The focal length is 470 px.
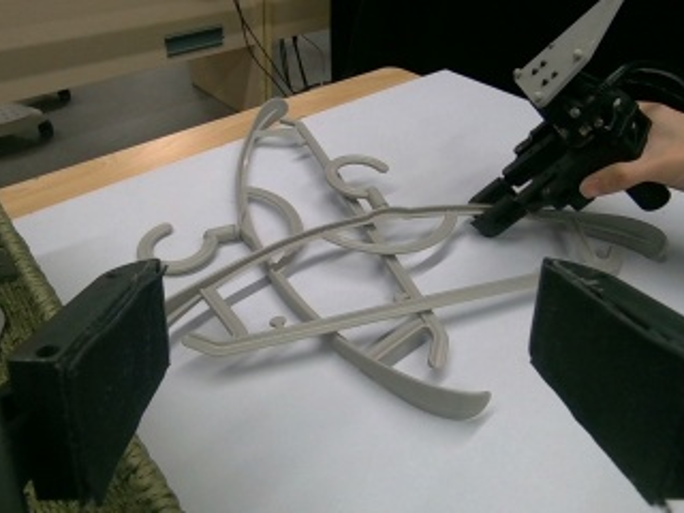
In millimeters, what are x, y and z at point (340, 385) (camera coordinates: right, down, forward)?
(-1, 80, 288)

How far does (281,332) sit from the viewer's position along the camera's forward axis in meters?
0.297

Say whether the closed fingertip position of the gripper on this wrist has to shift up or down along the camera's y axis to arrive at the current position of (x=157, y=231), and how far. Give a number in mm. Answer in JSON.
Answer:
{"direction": "up", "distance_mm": 28}

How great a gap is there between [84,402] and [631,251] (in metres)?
0.446

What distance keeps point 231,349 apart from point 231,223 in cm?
14.5

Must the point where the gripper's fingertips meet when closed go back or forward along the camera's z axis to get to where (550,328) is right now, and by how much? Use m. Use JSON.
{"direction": "back", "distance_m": 0.020}

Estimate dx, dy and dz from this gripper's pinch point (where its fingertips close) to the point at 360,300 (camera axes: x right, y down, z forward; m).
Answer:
(0.013, 0.025, 0.229)

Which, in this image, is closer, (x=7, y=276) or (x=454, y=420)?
(x=454, y=420)

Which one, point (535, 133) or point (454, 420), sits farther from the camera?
point (535, 133)

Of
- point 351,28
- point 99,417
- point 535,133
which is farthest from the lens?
point 351,28

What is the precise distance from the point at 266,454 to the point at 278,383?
0.045 metres

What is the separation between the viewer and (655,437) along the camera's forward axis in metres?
0.071

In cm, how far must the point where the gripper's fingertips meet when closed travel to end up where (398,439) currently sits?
18.2

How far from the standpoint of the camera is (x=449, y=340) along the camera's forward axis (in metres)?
0.322

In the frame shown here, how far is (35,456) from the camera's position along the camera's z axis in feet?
0.201

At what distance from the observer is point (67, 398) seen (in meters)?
0.059

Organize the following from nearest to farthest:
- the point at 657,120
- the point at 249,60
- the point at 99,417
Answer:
the point at 99,417
the point at 657,120
the point at 249,60

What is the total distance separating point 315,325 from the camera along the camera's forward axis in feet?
0.994

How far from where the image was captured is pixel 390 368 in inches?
10.98

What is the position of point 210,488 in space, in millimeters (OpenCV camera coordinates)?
(-68, 120, 234)

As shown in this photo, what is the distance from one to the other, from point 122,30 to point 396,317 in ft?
4.630

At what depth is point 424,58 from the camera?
1321mm

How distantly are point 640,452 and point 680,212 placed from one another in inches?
18.54

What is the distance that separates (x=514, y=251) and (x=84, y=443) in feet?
1.261

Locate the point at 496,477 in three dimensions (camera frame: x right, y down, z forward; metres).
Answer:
(0.082, 0.118, 0.254)

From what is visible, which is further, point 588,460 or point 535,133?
point 535,133

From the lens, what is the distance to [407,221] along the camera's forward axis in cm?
42.0
